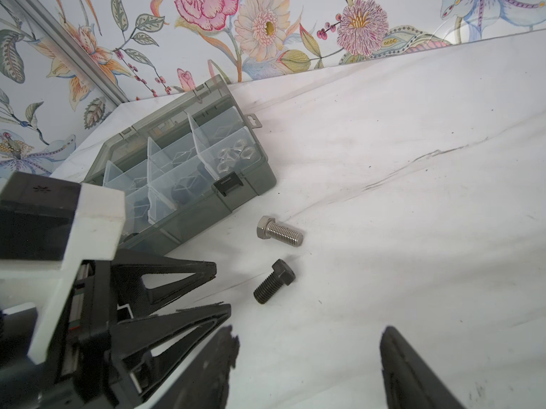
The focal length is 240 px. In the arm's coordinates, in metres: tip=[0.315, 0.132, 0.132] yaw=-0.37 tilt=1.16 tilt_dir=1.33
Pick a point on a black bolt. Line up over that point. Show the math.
Black bolt: pixel (281, 277)
Spot straight below the gripper: (348, 371)
Offset right in the image ≈ -0.052 m
Offset up in the image ≈ 0.069 m
Image right, in the arm's axes = (cos(yaw), sin(yaw)) = (cos(-0.37), sin(-0.37)) = (0.932, -0.362)
Image up, in the arm's axes = (-sin(yaw), cos(yaw)) = (0.362, 0.932)
Move = offset right * image right + offset up * image up = -0.052 * (0.932, -0.362) + 0.069 * (0.362, 0.932) = (-0.023, 0.083) m
New position = tip + move = (0.315, 0.132) + (-0.023, 0.083) = (0.292, 0.215) m
Distance to move = sqrt((-0.023)^2 + 0.083^2) = 0.086 m
Already lined up (within 0.02 m)? 0.086 >= 0.02, so no
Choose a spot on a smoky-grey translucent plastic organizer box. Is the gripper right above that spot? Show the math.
Smoky-grey translucent plastic organizer box: pixel (186, 163)
Spot straight below the gripper: (348, 371)
Offset right in the image ≈ -0.173 m
Offset up in the image ≈ 0.211 m
Image right, in the arm's axes = (cos(yaw), sin(yaw)) = (cos(-0.37), sin(-0.37)) = (0.932, -0.362)
Image up, in the arm's axes = (-sin(yaw), cos(yaw)) = (0.362, 0.932)
Move = offset right * image right + offset up * image up = -0.173 * (0.932, -0.362) + 0.211 * (0.362, 0.932) = (-0.085, 0.259) m
New position = tip + move = (0.315, 0.132) + (-0.085, 0.259) = (0.230, 0.391) m
Distance to move = sqrt((-0.085)^2 + 0.259^2) = 0.273 m
Lined up (within 0.02 m)? 0.273 >= 0.02, so no
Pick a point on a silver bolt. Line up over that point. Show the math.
Silver bolt: pixel (269, 229)
Spot straight below the gripper: (348, 371)
Offset right in the image ≈ -0.069 m
Offset up in the image ≈ 0.122 m
Image right, in the arm's axes = (cos(yaw), sin(yaw)) = (cos(-0.37), sin(-0.37)) = (0.932, -0.362)
Image up, in the arm's axes = (-sin(yaw), cos(yaw)) = (0.362, 0.932)
Move = offset right * image right + offset up * image up = -0.069 * (0.932, -0.362) + 0.122 * (0.362, 0.932) = (-0.020, 0.139) m
New position = tip + move = (0.315, 0.132) + (-0.020, 0.139) = (0.295, 0.271) m
Distance to move = sqrt((-0.020)^2 + 0.139^2) = 0.140 m
Already lined up (within 0.02 m)? 0.140 >= 0.02, so no
